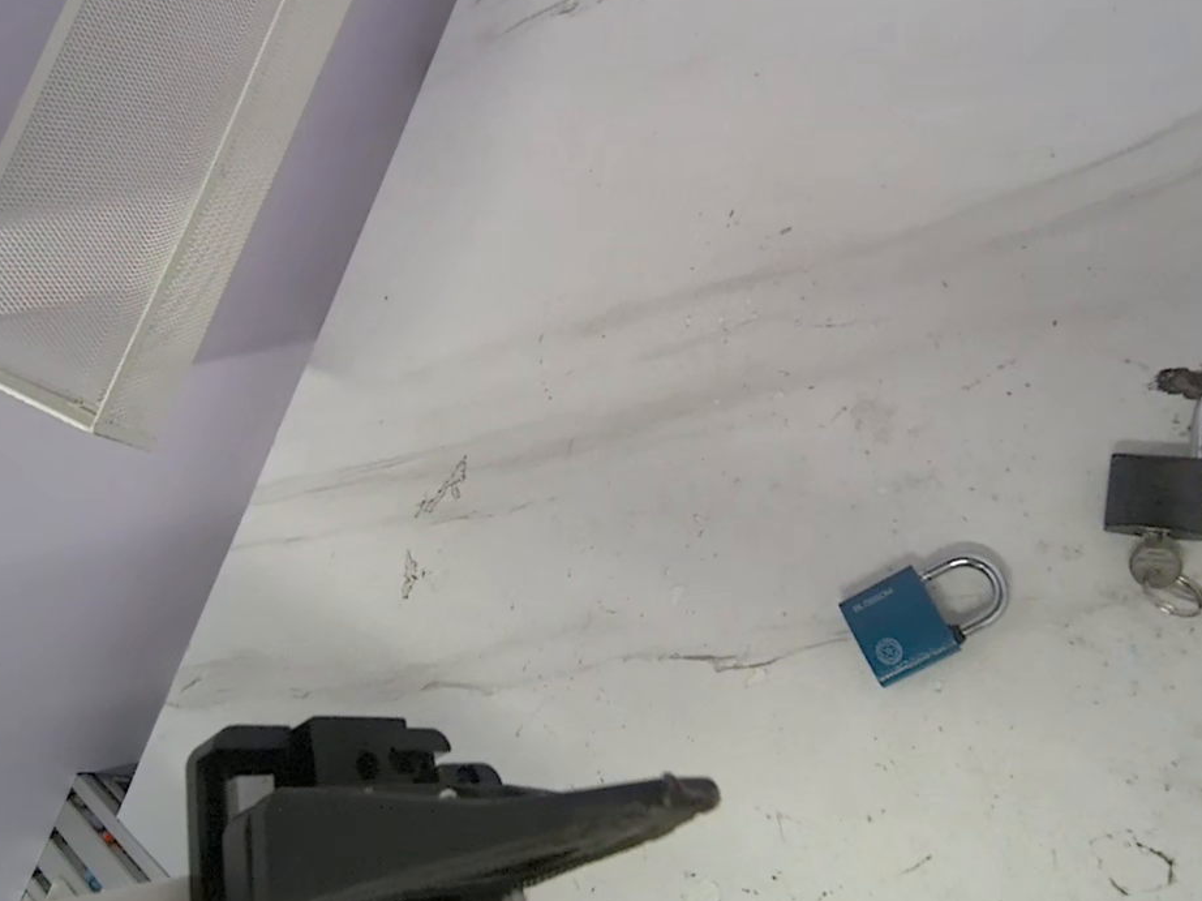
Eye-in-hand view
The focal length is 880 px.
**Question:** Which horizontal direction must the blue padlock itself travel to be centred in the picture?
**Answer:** Left

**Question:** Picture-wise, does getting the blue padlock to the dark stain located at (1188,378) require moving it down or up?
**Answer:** Up

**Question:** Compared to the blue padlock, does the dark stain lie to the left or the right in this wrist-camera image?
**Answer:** Right

